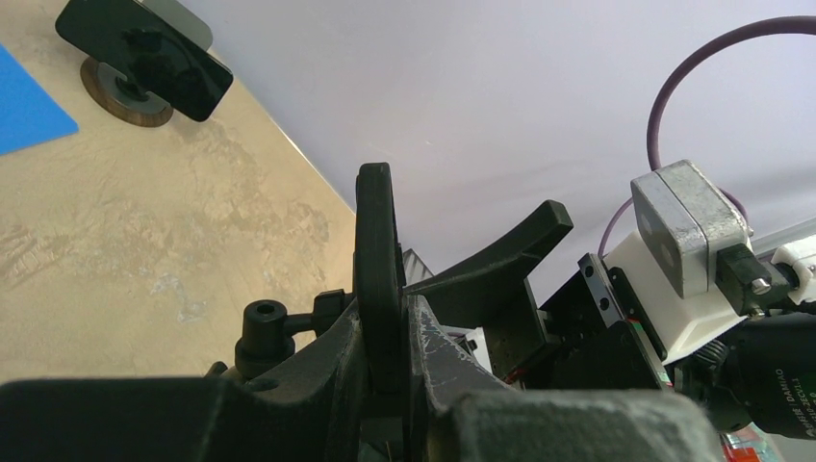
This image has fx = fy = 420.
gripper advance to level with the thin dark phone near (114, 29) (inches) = 13
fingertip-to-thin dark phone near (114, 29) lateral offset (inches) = left: 11
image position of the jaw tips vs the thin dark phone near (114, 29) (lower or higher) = lower
